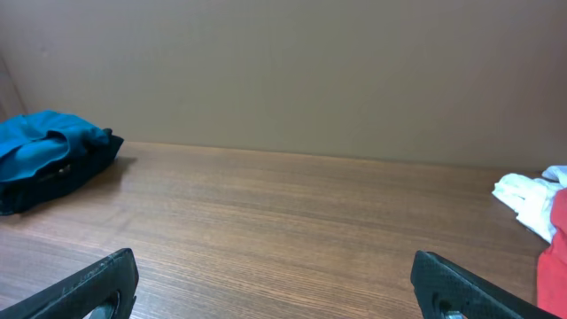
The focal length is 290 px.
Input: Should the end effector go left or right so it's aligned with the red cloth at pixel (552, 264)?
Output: right
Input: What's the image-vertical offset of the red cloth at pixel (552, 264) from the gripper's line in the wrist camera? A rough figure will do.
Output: down by 17 centimetres
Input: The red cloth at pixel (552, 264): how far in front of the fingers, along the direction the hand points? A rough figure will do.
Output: about 17 centimetres
